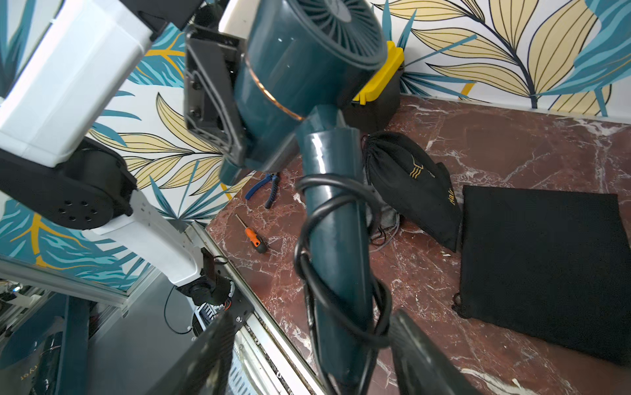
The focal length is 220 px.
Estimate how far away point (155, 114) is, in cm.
59.3
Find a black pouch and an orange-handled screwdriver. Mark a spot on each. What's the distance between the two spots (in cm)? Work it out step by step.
Black pouch: at (410, 181), depth: about 39.5 cm
Orange-handled screwdriver: at (259, 246), depth: about 57.6 cm
Difference in the image plane: about 34.3 cm
Depth difference = 57.6 - 39.5 = 18.1 cm
Straight-line distance = sqrt(difference in the image plane^2 + depth difference^2) = sqrt(34.3^2 + 18.1^2) = 38.8 cm
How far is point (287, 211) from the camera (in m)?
0.642
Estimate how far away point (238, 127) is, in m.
0.136
